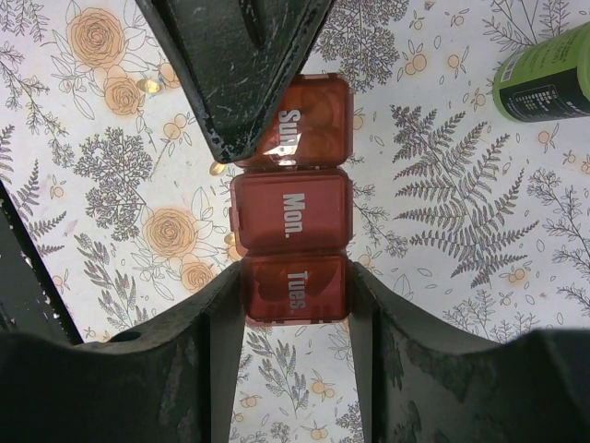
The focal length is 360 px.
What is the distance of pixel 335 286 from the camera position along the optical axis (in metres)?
0.127

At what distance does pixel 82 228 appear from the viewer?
0.282 metres

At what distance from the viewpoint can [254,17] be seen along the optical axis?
8.7 centimetres

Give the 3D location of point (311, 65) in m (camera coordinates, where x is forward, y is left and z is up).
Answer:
(0.255, -0.009, 0.114)

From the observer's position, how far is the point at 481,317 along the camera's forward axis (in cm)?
29.4

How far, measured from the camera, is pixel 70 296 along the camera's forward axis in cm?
29.4

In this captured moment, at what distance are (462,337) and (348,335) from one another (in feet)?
0.776

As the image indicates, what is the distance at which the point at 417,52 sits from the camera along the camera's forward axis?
253mm

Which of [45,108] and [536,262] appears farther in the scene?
[536,262]

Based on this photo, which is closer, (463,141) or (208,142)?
(208,142)

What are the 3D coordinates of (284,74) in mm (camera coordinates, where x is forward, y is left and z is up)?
(94, 4, 39)

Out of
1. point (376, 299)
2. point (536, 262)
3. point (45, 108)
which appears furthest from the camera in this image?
point (536, 262)

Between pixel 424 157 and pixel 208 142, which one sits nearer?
pixel 208 142

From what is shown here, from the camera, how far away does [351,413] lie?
315 mm

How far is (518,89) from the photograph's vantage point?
0.744 feet

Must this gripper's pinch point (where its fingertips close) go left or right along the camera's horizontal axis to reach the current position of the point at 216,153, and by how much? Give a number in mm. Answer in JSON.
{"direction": "left", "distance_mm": 23}

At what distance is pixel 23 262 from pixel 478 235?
1.191 ft

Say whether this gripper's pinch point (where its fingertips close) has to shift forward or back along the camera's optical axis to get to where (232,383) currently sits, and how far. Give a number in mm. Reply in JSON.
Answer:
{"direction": "back", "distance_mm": 34}

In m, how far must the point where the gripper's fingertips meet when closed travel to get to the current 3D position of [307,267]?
0.026

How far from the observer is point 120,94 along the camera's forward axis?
0.261 metres

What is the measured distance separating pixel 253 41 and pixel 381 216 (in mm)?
206

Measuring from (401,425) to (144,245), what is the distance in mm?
258

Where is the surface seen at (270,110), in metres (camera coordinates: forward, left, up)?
(0.100, 0.008, 0.032)

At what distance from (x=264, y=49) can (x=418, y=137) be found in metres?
0.200

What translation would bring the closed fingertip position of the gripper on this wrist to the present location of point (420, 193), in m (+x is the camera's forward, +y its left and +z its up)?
(0.125, -0.094, 0.044)

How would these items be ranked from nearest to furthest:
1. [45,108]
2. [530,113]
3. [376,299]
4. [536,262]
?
1. [376,299]
2. [530,113]
3. [45,108]
4. [536,262]

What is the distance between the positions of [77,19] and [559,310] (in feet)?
1.405
